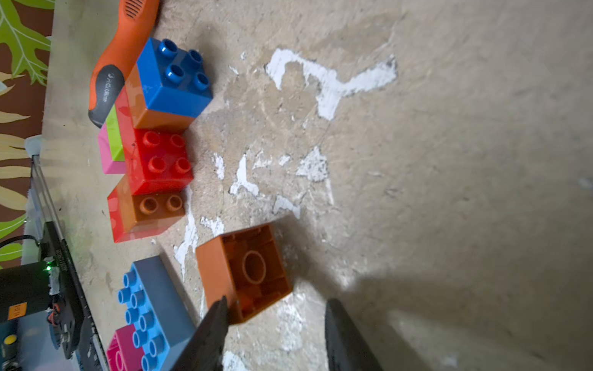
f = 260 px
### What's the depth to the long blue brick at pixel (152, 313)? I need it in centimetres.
16.2 cm.

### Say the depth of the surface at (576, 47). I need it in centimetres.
6.8 cm.

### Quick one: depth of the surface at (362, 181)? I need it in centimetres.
10.0 cm.

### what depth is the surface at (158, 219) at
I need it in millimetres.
154 mm.

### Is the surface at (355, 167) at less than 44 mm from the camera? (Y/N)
N.

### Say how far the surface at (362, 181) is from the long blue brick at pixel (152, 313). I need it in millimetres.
154 mm.

